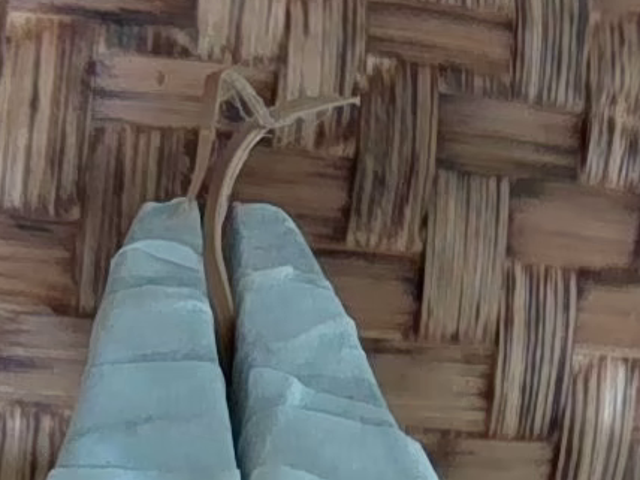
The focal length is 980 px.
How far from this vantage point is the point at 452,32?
174 millimetres

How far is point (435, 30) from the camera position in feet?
0.569

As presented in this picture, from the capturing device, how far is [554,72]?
0.178 meters

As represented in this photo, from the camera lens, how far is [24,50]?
157 millimetres

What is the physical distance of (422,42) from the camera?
173mm
